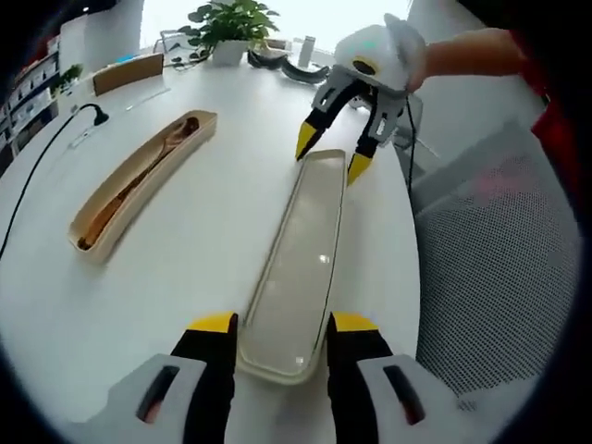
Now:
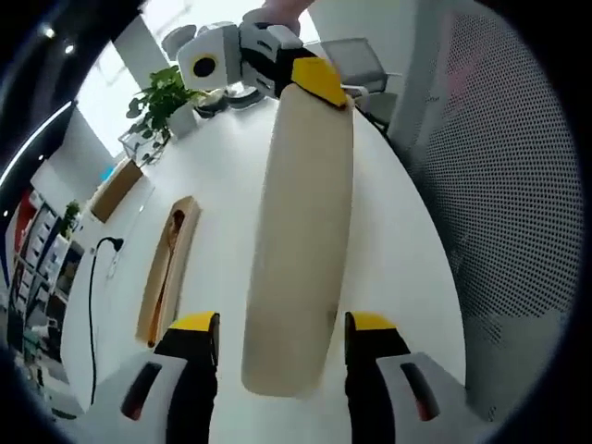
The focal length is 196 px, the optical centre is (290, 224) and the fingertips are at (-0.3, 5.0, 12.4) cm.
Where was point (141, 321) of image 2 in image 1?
[85, 209]
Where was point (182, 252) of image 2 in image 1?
[177, 159]
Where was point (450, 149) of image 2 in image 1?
[454, 230]
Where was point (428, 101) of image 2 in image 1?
[452, 192]
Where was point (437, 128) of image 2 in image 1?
[452, 208]
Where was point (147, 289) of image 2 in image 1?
[114, 175]
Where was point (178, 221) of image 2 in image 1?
[188, 127]
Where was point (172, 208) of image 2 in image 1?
[188, 113]
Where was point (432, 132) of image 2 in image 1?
[446, 209]
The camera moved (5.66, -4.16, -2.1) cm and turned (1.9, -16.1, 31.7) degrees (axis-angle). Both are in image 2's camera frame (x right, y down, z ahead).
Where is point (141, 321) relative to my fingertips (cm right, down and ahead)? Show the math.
In image 1: (85, 209)
Lens distortion: large, but it mostly cancels out here
Without the rotation = (85, 209) rotated by (-1.9, 16.1, -31.7) degrees = (192, 293)
Shift in x = 192 - 141 = 51 px
Pixels from centre = 192 - 290 = -98 px
Depth = (focal length * move right - pixels from centre * move ahead) / shift = (196 * 5.66 - (-98) * (-2.1)) / 51 = (1109.36 - 205.8) / 51 = 903.56 / 51 = 17.7 cm
Right of the camera ≈ -19.6 cm
Down from the camera ≈ 12.7 cm
From the fingertips = (right, down, depth) - fingertips = (-19.6, 12.7, 17.7) - (-0.3, 5.0, 12.4) = (-19.3, 7.7, 5.3) cm
Between the fingers? no
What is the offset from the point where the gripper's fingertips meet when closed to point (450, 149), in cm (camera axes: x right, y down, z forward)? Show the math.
In image 1: (454, 230)
Lens distortion: too large to triangulate
Depth ≈ 14.4 cm
Right of the camera ≈ 17.0 cm
Down from the camera ≈ -8.0 cm
From the fingertips = (right, down, depth) - fingertips = (17.0, -8.0, 14.4) - (-0.3, 5.0, 12.4) = (17.3, -13.0, 2.0) cm
Between the fingers? no
